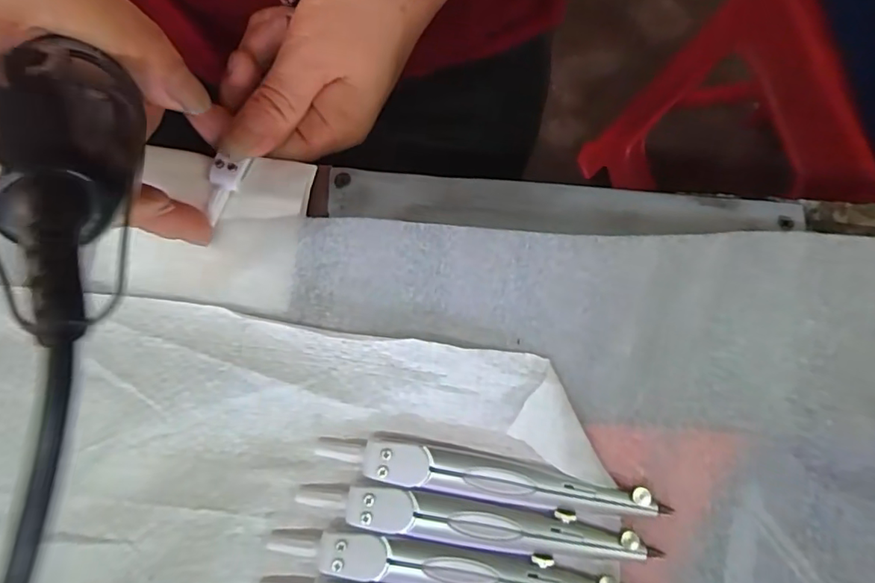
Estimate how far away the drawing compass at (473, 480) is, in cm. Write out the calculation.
Opposite edges: (316, 446), (671, 509)
Physical span ≈ 13.2 cm
Apparent span = √((671 − 316)² + (509 − 446)²) = 361 px
Focal length ≈ 540 px
Distance = focal length × physical span ÷ apparent span = 540 × 13.2 ÷ 361 = 19.7 cm
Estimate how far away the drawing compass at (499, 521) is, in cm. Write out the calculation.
Opposite edges: (296, 495), (660, 554)
Physical span ≈ 13.2 cm
Apparent span = √((660 − 296)² + (554 − 495)²) = 369 px
Distance = focal length × physical span ÷ apparent span = 540 × 13.2 ÷ 369 = 19.3 cm
